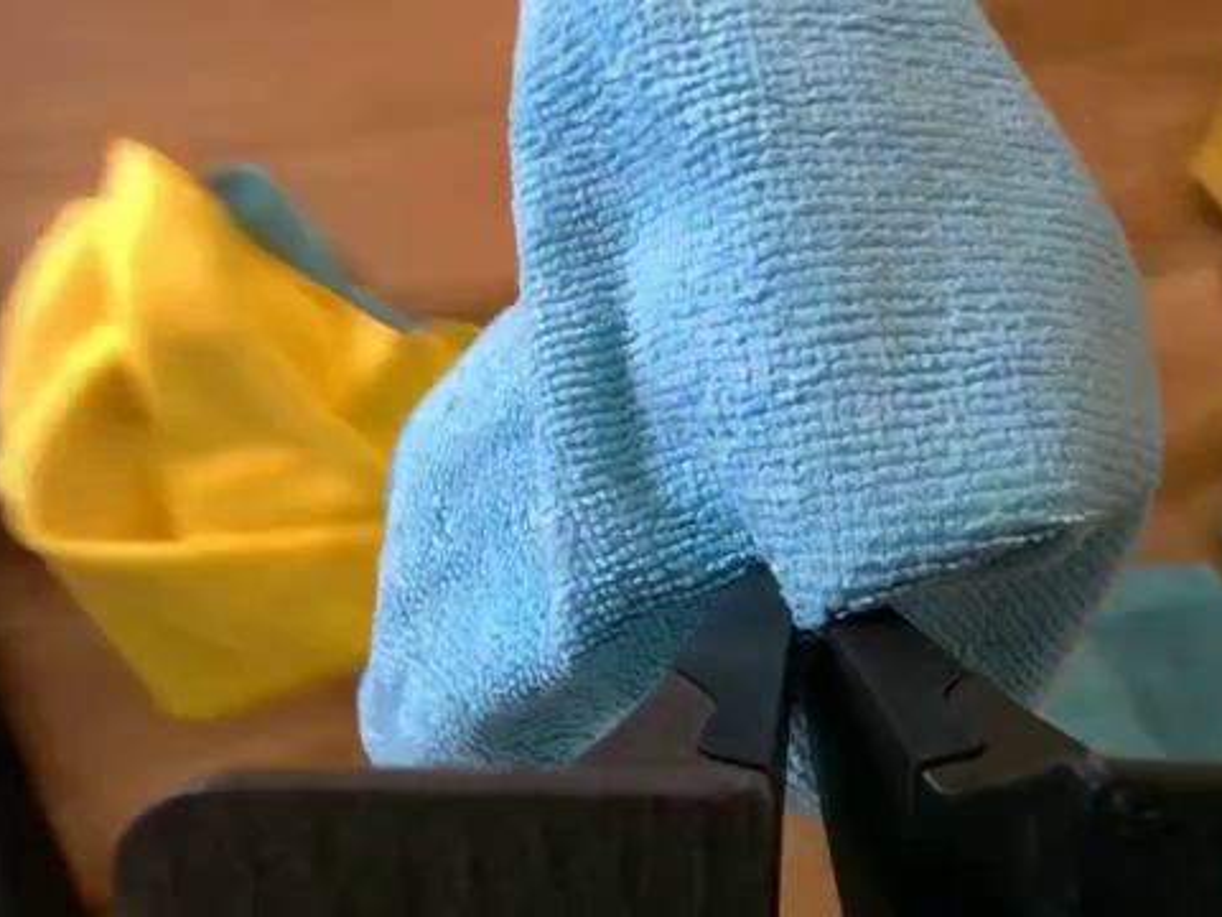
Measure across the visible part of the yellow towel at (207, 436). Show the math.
Actual size ≈ 14.2 cm
Edges: (102, 625), (298, 276)
Size in the image = √((298 - 102)² + (625 - 276)²) = 400 px
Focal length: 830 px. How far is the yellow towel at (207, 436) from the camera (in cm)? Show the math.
Depth = focal length · actual size / size in the image = 830 · 14.2 / 400 = 29.5 cm
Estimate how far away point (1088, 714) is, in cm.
40.6
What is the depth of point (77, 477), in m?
0.27
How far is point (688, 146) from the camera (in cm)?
9.9
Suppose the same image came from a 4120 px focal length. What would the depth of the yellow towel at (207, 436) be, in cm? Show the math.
Depth = focal length · actual size / size in the image = 4120 · 14.2 / 400 = 146.3 cm
